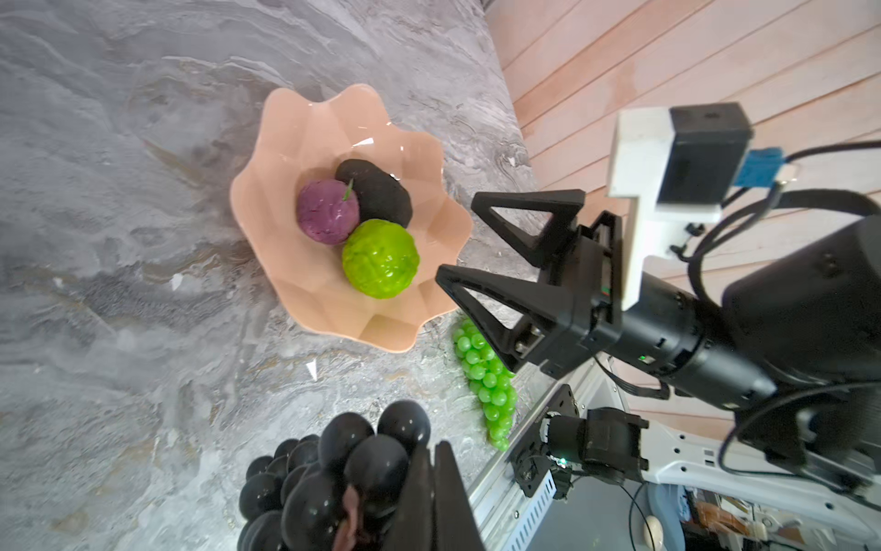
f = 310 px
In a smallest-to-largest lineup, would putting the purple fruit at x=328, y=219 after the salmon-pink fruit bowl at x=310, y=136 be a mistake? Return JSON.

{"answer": "yes"}

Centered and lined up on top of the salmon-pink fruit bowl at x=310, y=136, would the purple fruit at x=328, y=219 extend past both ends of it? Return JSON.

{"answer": "no"}

